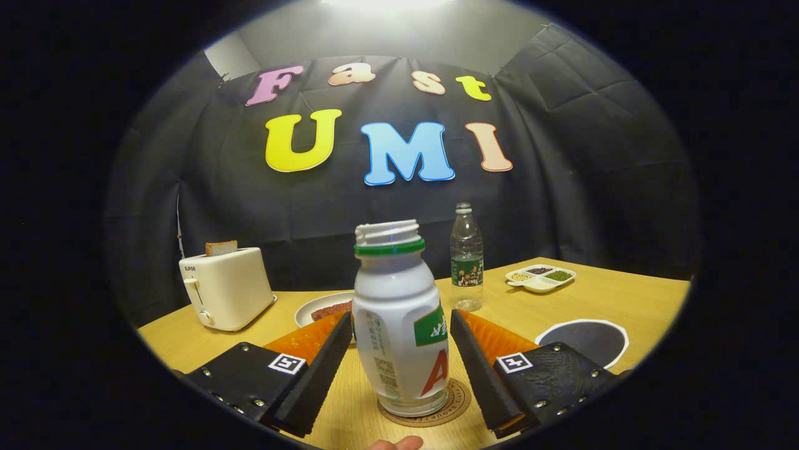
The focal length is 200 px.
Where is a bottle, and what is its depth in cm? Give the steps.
Pixel: (464, 238)
Edge pixels: (451, 257), (483, 256)
Span in the image = sqrt((483 - 451)**2 + (257 - 256)**2) = 32 px
Actual span ~ 6.0 cm
Distance = focal length * actual span / span in the image = 200 * 6.0 / 32 = 37.5 cm
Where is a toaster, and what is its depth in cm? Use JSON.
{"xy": [240, 291], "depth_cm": 28.3}
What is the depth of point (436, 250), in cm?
73.8
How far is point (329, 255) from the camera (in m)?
0.66
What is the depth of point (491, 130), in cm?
82.6
